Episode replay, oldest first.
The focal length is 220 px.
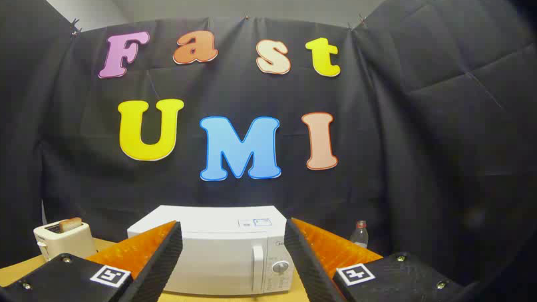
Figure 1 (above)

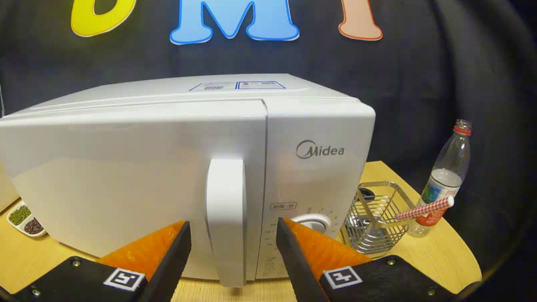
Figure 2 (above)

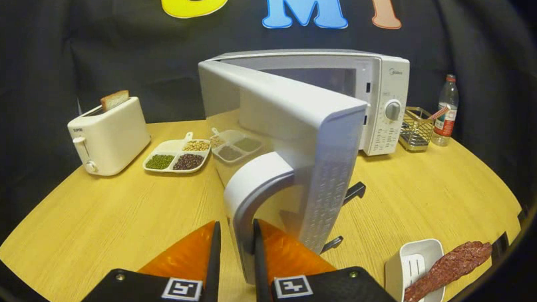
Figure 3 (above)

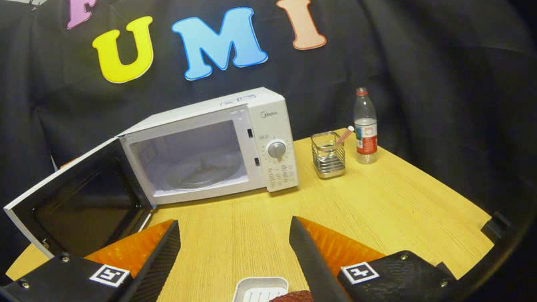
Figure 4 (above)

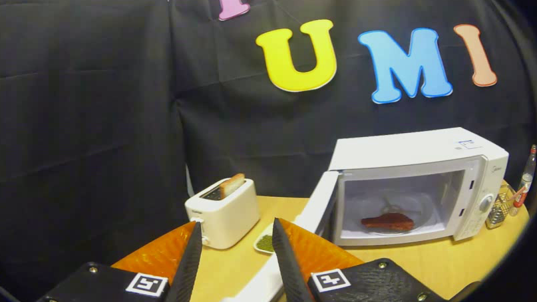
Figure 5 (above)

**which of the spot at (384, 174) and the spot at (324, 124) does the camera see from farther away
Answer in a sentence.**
The spot at (324, 124) is the more distant one.

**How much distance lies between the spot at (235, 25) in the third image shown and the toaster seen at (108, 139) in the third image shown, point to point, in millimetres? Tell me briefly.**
Around 607mm.

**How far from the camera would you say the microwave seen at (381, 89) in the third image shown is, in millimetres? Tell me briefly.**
347mm from the camera.

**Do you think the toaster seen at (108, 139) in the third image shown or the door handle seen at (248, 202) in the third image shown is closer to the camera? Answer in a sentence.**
The door handle is nearer the lens.

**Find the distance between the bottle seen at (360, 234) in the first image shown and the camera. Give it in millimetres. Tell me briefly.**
Maybe 516mm.

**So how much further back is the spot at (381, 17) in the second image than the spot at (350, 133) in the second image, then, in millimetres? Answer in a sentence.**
The spot at (381, 17) in the second image is farther by 358mm.

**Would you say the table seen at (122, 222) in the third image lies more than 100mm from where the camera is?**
yes

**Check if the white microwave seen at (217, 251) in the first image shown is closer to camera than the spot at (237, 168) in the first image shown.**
yes

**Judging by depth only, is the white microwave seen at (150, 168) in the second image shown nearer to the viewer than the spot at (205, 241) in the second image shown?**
yes

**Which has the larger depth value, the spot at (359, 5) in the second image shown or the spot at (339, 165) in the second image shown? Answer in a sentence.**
The spot at (359, 5) in the second image shown is deeper.

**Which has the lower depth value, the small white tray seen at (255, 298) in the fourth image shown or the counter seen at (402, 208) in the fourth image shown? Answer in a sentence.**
Pretty sure it's the small white tray.

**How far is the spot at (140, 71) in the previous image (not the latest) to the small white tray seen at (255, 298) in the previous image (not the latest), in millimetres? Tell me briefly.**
approx 924mm

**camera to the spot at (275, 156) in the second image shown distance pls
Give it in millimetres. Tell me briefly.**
Close to 119mm.

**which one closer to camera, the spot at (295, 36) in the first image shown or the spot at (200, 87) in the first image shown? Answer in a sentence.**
I'd say the spot at (200, 87) in the first image shown.

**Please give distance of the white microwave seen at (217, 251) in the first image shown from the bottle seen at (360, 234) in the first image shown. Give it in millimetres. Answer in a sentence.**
It comes to 374mm.

